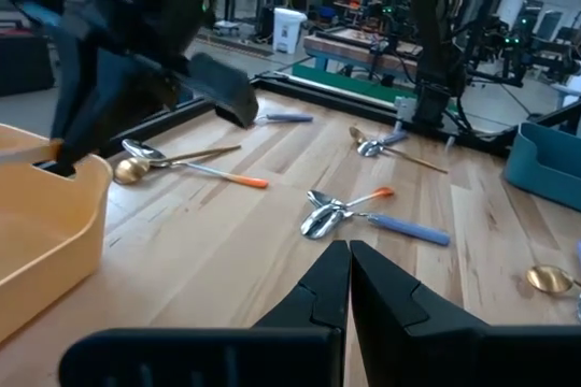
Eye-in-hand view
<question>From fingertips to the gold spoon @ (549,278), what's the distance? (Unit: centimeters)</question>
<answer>34.4 cm</answer>
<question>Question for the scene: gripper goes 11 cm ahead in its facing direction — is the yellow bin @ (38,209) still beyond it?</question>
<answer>yes</answer>
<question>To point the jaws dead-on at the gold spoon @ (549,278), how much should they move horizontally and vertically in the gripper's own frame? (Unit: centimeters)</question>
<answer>right by 22.8 cm; down by 14.7 cm</answer>
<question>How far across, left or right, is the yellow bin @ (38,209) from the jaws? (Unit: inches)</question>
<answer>left by 9.7 in</answer>
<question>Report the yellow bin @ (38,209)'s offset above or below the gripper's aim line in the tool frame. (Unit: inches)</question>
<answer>down by 2.1 in</answer>
